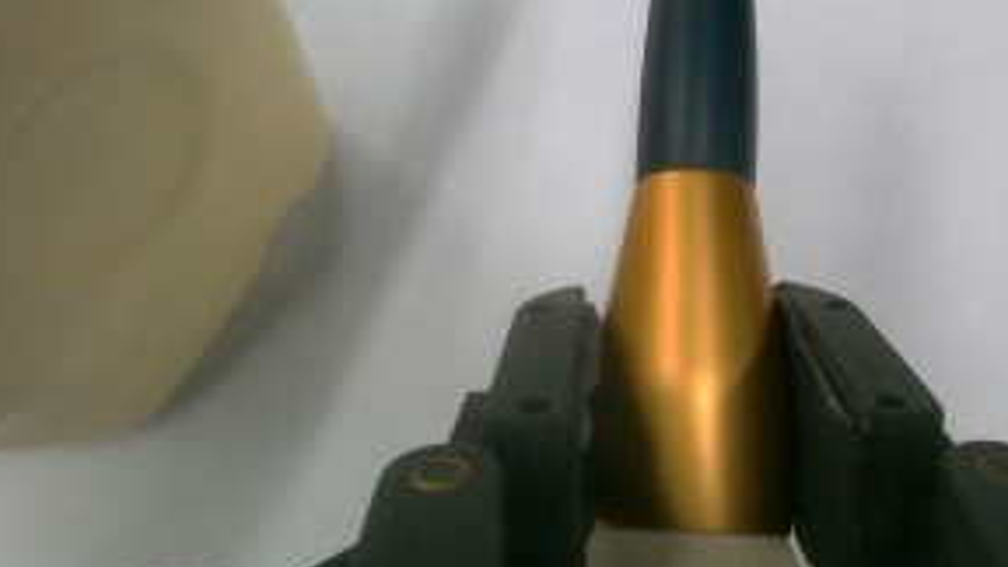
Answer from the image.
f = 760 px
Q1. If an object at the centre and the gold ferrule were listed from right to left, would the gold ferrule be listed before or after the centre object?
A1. before

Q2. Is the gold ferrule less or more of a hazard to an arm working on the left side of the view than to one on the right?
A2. less

